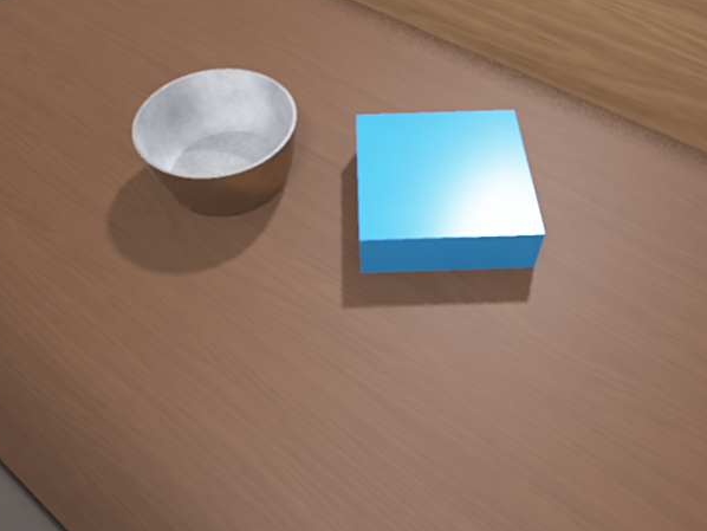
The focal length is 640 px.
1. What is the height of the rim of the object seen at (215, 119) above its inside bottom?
approx. 8.2 cm
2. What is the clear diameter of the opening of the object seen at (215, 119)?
approx. 18.0 cm
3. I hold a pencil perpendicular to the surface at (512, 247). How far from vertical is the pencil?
approx. 90 deg
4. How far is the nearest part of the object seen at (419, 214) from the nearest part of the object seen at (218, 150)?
approx. 7.1 cm
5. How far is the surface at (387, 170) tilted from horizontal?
approx. 0 deg
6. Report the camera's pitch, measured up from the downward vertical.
approx. 37 deg
